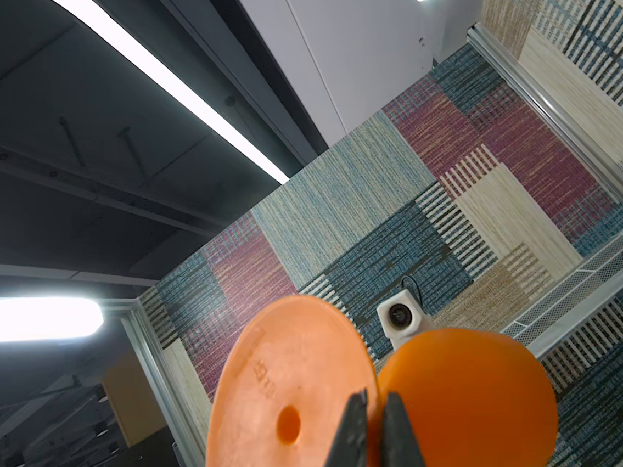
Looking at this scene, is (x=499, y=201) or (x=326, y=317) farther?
(x=499, y=201)

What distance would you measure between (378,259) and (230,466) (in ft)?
2.351

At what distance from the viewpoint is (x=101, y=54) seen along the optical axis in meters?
2.524

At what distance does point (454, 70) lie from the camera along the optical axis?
0.838 m

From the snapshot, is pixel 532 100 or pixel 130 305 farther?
pixel 130 305

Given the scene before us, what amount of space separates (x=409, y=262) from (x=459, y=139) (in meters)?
0.295

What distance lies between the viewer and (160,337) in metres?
0.939

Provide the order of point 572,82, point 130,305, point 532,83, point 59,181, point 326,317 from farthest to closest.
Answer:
point 59,181, point 130,305, point 532,83, point 572,82, point 326,317

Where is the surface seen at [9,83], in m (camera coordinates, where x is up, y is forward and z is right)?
(0.824, 2.410, -1.706)

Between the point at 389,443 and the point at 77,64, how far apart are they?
2.996 meters

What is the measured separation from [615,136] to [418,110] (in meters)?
0.416

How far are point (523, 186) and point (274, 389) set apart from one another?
810mm

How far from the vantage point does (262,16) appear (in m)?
1.923

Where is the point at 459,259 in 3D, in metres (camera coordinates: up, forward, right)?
(-0.053, 0.775, 0.328)

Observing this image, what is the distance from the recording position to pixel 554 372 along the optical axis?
27.35 inches

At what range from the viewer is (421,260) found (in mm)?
797

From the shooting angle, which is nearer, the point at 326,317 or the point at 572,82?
the point at 326,317

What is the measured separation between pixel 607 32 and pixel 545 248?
0.403m

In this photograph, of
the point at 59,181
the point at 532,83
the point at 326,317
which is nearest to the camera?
the point at 326,317

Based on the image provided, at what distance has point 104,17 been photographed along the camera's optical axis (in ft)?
5.011

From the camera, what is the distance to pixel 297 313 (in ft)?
0.403

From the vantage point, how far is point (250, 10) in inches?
73.50

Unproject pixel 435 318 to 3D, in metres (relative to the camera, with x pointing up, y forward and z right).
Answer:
(-0.169, 0.773, 0.268)
